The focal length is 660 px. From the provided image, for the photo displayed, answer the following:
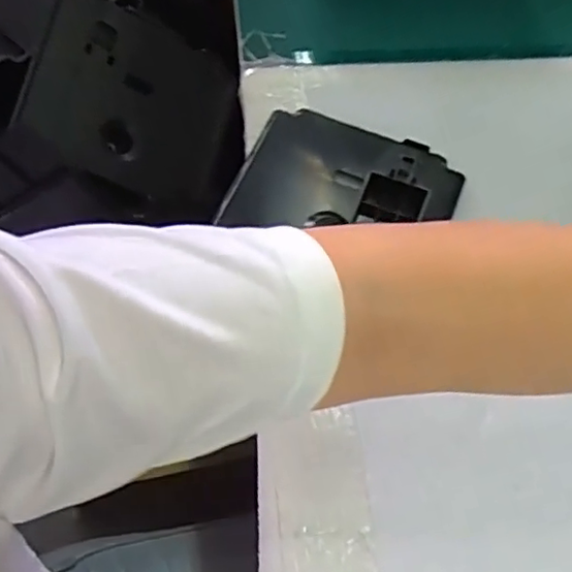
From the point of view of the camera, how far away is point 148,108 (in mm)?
521

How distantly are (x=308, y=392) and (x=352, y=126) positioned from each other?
12.85 inches

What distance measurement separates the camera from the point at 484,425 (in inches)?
16.07

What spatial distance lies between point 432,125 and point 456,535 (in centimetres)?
30.2

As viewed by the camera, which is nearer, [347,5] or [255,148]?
[255,148]

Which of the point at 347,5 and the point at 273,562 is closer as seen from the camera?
the point at 273,562

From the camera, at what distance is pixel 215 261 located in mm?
231

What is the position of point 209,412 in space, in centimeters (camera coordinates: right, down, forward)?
(-2.6, 4.3, 22.1)

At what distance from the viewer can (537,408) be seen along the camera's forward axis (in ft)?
1.363

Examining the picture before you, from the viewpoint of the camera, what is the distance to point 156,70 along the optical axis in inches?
20.51

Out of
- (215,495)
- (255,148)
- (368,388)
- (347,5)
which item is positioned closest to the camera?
(368,388)

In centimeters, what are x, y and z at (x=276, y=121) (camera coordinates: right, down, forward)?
(-0.8, -13.0, 52.4)

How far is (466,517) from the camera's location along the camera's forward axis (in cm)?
39.0

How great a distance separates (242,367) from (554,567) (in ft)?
0.893

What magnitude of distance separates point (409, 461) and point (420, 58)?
0.339 m

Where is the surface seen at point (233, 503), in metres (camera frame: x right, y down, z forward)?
(-0.050, 0.208, 0.620)

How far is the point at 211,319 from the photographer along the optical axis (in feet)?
0.712

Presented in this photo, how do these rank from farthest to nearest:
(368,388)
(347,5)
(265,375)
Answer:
1. (347,5)
2. (368,388)
3. (265,375)

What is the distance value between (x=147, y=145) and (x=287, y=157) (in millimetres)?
113

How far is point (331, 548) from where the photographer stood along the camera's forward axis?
1.236ft

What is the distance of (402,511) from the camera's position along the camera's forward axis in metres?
0.388

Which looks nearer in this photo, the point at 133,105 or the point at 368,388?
the point at 368,388

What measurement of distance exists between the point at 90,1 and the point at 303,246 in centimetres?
37.5
